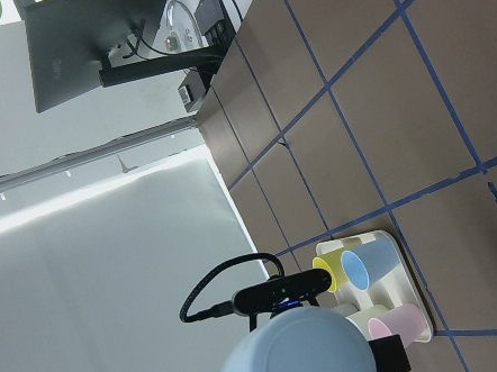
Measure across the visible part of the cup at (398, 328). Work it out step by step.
Physical size ≈ 6.8 cm
Edges: (390, 309), (406, 346)
Size in pixels = sqrt((406 - 390)^2 + (346 - 309)^2) = 40 px
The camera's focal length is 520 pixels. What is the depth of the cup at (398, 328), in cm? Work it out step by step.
Distance from the camera = focal length * physical size / size in pixels = 520 * 6.8 / 40 = 88.4 cm
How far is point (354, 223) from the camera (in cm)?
102.2
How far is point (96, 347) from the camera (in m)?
2.35
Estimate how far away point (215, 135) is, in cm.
147.9
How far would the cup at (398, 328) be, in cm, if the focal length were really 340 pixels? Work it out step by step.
Distance from the camera = focal length * physical size / size in pixels = 340 * 6.8 / 40 = 57.8 cm
